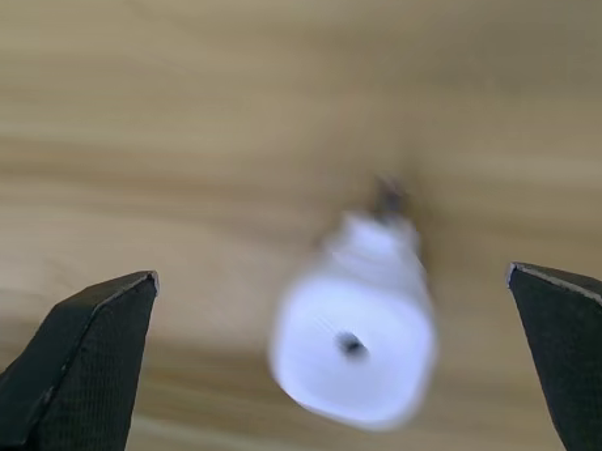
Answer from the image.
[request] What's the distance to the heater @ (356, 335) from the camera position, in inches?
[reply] 6.2 in
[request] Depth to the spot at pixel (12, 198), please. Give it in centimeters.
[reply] 21.4 cm
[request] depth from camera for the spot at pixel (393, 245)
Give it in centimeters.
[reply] 16.2 cm
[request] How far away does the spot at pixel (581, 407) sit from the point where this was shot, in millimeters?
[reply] 79 mm
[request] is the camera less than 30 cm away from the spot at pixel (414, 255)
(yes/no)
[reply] yes
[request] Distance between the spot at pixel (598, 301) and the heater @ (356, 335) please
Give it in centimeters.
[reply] 8.9 cm
